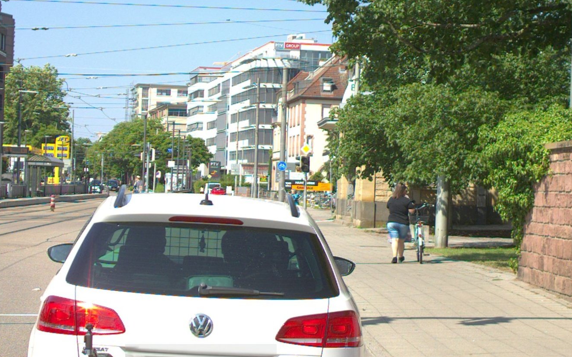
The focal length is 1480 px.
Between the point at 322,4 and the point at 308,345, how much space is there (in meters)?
20.8

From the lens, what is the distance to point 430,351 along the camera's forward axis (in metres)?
14.1

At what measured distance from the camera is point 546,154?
2063 centimetres

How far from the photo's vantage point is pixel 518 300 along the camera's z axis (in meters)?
19.3

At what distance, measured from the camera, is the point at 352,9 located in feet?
90.2

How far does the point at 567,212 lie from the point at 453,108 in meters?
18.6

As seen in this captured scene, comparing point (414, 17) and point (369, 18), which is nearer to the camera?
point (414, 17)

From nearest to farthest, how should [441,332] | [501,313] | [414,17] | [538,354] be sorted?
[538,354], [441,332], [501,313], [414,17]

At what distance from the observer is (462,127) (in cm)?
4029

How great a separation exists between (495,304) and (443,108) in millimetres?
20870

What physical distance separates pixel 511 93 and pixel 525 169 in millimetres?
16609

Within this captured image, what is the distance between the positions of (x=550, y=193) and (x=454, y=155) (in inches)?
694

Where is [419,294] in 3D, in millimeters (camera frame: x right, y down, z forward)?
(1821, 1572, 20307)

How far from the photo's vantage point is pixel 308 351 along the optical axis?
6.77 metres

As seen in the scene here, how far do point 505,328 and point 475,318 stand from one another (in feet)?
3.14

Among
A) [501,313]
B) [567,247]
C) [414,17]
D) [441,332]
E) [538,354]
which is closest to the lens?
[538,354]

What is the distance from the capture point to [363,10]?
27.7 m

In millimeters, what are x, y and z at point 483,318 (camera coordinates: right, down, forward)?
(2275, 1606, 17181)

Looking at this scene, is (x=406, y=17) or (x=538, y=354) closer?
(x=538, y=354)

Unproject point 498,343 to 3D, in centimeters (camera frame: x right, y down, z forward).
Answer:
(212, 164, 1485)

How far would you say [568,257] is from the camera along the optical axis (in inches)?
784

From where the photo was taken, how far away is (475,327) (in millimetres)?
16254
